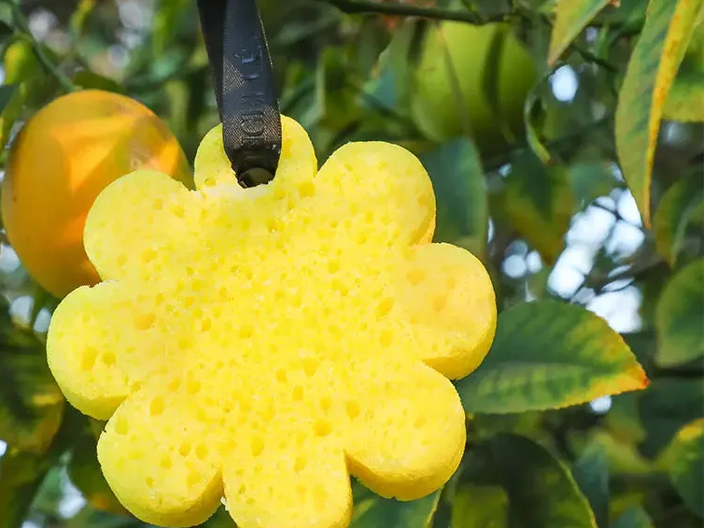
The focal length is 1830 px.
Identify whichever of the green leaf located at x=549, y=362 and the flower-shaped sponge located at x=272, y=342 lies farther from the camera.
the green leaf

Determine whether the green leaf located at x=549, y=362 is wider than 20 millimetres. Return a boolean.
true

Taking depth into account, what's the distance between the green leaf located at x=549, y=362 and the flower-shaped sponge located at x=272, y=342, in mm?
136 millimetres

